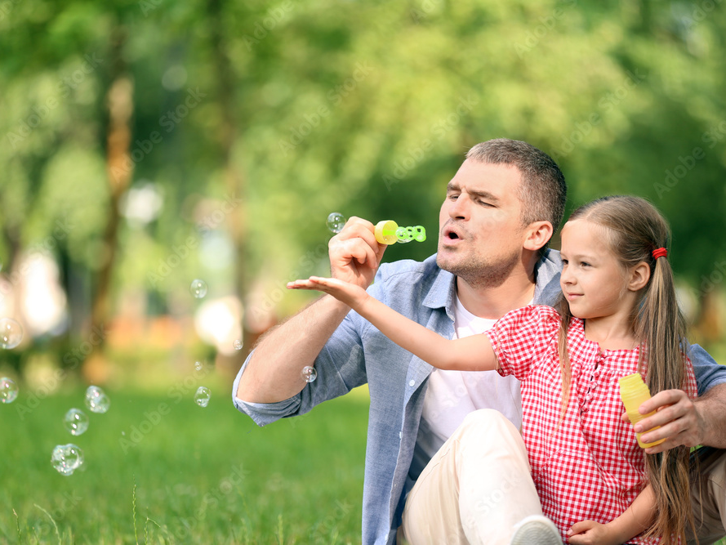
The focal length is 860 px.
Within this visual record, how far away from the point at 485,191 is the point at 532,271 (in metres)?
0.38

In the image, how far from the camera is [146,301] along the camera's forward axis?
36831mm

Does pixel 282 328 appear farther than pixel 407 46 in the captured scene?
No

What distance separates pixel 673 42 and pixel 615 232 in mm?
10613

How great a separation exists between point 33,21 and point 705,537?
8.22 metres

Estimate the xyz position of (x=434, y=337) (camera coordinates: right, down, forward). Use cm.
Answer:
(20, 18, 244)

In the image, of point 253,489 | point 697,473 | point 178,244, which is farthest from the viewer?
point 178,244

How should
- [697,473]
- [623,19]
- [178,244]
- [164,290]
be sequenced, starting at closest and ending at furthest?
[697,473]
[623,19]
[178,244]
[164,290]

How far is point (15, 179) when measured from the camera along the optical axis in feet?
42.8

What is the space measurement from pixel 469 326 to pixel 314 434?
14.4 feet

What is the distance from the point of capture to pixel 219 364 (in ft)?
42.3

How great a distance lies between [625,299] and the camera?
2474 mm

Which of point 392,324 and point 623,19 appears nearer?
point 392,324

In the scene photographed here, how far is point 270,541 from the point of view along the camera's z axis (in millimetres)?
3321

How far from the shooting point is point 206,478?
513cm

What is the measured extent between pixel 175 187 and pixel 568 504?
13.5m

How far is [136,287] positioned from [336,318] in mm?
26071

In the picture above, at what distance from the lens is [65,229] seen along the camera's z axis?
15.0 meters

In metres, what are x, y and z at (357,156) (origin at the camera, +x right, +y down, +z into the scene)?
(-0.08, -1.67, 12.40)

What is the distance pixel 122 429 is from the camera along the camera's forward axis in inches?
278

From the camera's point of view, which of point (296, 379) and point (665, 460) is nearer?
point (665, 460)

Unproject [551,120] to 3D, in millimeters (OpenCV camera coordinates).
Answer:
(2555, -2057, 11635)

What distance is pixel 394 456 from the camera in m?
2.78
